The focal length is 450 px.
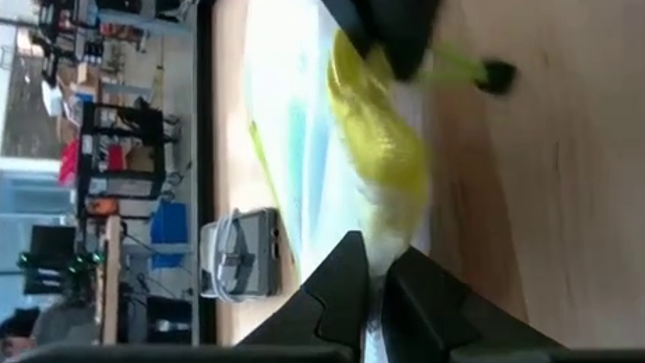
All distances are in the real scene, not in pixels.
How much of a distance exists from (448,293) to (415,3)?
0.197ft

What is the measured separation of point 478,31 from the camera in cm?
20.5

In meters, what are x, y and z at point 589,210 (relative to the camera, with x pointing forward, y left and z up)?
(0.155, -0.094, -0.010)

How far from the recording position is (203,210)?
54.8cm

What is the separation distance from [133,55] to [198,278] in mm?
4281

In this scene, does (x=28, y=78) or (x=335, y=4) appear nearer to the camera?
(x=335, y=4)

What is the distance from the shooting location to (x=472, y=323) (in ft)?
0.205

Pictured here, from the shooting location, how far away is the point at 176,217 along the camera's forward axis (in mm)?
3788

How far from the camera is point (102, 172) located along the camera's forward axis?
3.785m

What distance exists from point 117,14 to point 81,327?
2027 mm

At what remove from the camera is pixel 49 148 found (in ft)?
12.507

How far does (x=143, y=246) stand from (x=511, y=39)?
3042 millimetres

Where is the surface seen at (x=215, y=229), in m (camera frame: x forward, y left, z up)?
(0.439, 0.102, -0.046)

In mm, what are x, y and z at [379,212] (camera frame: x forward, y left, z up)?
(91, -11, -6)

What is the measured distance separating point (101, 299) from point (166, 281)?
2.417ft

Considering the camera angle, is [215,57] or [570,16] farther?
[215,57]

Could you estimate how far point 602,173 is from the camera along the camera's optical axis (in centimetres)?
15.2

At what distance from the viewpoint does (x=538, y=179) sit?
173mm

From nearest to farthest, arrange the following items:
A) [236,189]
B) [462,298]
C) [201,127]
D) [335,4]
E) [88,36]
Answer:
[462,298] < [335,4] < [236,189] < [201,127] < [88,36]

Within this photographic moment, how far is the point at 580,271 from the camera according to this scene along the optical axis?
0.515 feet

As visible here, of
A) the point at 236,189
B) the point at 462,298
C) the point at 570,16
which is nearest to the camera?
the point at 462,298

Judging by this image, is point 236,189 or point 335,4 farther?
point 236,189
